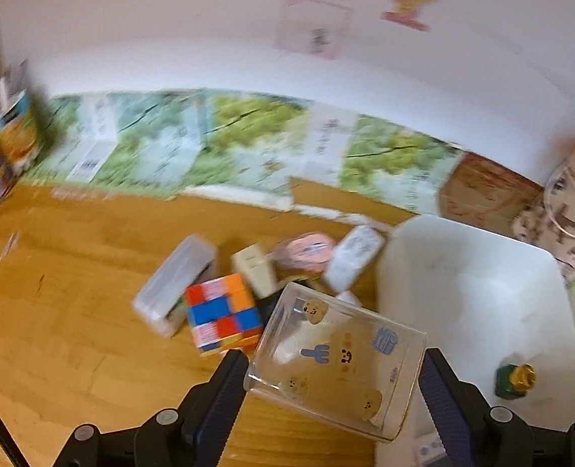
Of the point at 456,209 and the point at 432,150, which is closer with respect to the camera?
the point at 432,150

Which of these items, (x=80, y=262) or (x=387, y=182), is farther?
(x=387, y=182)

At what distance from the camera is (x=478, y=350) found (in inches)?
11.77

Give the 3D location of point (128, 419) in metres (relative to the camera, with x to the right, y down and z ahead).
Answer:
(-0.159, 0.166, 0.227)

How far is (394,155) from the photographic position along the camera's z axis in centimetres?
41.0

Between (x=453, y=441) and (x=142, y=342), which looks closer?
(x=453, y=441)

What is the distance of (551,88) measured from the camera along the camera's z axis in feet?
0.83

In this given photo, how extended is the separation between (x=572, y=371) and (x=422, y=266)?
0.24 metres

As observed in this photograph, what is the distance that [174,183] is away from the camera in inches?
15.86

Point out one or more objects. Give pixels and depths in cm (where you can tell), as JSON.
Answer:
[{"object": "colourful puzzle cube", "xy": [223, 313], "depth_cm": 24.7}, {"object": "bottle", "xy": [515, 381], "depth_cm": 24.5}, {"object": "white bin", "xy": [471, 261], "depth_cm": 33.6}, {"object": "clear glass cup", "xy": [335, 361]}, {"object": "wooden table", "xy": [54, 331]}, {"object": "white packet", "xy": [355, 256], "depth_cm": 29.7}]

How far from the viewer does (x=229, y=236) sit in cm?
36.2

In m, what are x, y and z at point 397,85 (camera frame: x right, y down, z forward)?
(0.125, -0.185, 0.328)

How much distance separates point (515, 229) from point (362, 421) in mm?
501

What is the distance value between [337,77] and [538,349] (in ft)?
1.42

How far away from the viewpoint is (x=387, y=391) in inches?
3.73

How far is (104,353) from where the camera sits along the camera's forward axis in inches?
10.27

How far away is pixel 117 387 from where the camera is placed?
24.3cm

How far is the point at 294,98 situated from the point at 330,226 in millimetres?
173
